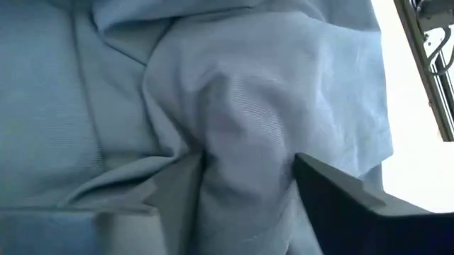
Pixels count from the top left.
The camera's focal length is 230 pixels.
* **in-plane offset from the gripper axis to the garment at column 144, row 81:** 1.9 inches to the left; 1.5 inches up
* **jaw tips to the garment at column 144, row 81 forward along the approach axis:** 0.3 inches
